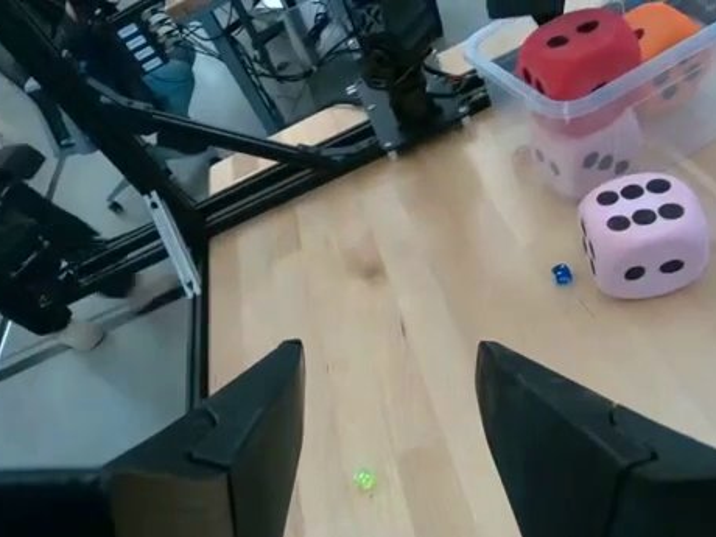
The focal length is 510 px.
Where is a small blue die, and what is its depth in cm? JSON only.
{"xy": [561, 271], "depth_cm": 47.7}
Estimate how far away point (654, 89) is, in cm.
43.0
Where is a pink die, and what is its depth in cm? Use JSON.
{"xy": [643, 224], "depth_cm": 39.3}
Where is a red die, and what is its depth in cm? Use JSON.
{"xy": [581, 49], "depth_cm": 41.7}
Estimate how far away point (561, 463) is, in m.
0.073
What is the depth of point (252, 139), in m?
0.664
